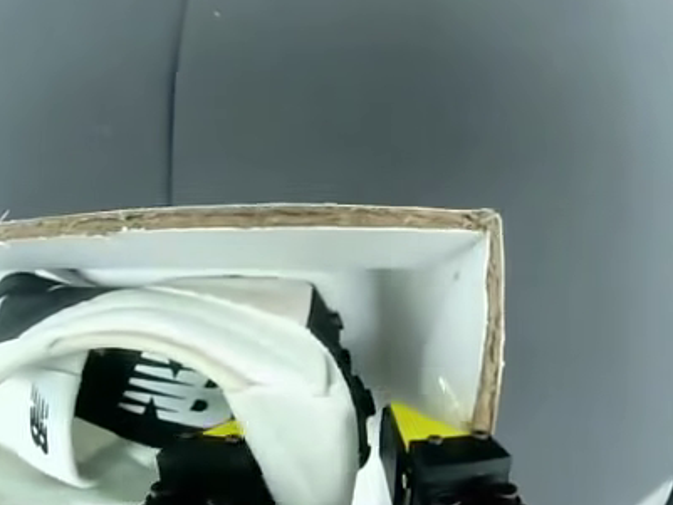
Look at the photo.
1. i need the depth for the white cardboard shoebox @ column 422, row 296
4.2 inches
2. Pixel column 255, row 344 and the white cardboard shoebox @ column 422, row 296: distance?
2.0 inches
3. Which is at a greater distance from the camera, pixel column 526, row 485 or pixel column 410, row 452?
pixel column 526, row 485
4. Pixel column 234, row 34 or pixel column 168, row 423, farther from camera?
pixel column 234, row 34
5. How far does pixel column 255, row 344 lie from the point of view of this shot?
3.5 inches
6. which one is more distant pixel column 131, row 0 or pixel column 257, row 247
pixel column 131, row 0
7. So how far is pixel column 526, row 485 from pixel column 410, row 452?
7.7 inches
